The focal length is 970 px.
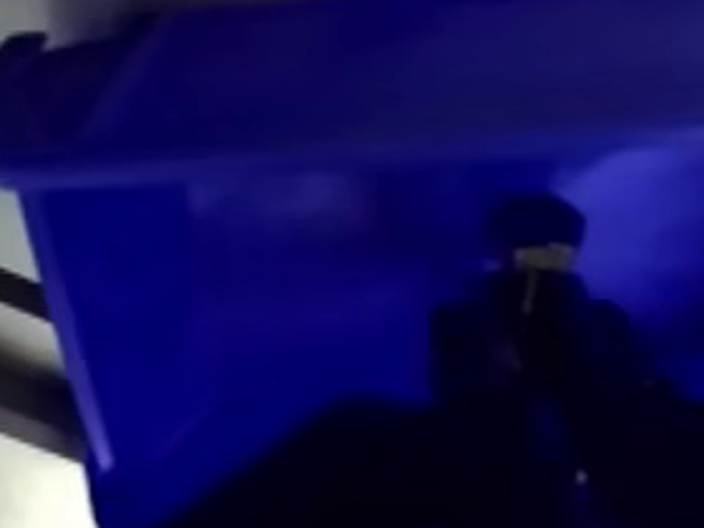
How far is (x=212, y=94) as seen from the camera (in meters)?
0.134

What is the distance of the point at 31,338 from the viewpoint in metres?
0.223

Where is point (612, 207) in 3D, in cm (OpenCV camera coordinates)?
(5.5, -1.2, 20.0)

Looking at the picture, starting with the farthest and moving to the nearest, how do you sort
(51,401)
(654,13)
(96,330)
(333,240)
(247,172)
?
1. (51,401)
2. (333,240)
3. (96,330)
4. (654,13)
5. (247,172)

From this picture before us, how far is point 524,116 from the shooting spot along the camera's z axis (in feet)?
0.388

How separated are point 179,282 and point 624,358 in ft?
0.327

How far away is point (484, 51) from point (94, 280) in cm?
8.6

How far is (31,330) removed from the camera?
0.727ft

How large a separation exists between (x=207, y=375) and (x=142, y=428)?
0.079 feet

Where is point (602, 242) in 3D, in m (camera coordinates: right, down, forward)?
(0.054, -0.004, 0.204)

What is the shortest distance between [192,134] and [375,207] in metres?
0.084

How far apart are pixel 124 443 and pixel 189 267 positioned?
0.041 metres

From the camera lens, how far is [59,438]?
0.225 m

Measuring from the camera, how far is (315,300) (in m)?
0.214

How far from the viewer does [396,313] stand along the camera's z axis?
21.4 cm

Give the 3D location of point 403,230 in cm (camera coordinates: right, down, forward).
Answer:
(1.1, -0.7, 20.4)

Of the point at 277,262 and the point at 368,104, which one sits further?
the point at 277,262

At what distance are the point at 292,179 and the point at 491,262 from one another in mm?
46

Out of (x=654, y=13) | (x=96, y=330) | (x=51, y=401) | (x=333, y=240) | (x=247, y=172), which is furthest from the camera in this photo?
(x=51, y=401)

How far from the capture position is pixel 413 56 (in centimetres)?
14.1

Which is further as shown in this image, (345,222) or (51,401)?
(51,401)

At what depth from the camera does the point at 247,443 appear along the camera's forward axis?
0.205 metres

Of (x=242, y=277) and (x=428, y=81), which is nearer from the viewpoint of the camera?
(x=428, y=81)
